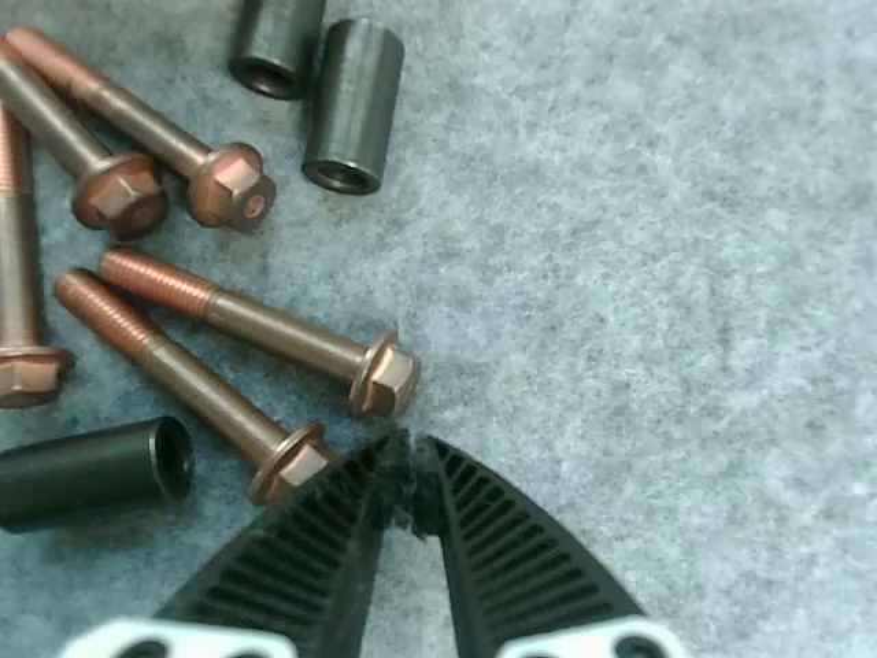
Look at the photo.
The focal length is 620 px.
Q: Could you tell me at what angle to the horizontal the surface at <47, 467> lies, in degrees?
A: 12
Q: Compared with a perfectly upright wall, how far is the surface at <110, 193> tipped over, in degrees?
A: 80
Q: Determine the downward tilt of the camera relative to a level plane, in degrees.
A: 82
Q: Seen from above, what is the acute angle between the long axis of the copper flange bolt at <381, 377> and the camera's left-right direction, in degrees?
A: 29
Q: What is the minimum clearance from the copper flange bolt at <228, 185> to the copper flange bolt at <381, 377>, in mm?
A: 10
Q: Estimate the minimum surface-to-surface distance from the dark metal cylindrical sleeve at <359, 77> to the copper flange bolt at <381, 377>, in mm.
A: 29
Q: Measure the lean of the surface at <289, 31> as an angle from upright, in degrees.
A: 72
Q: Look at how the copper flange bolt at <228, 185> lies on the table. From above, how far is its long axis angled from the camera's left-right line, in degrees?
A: 42
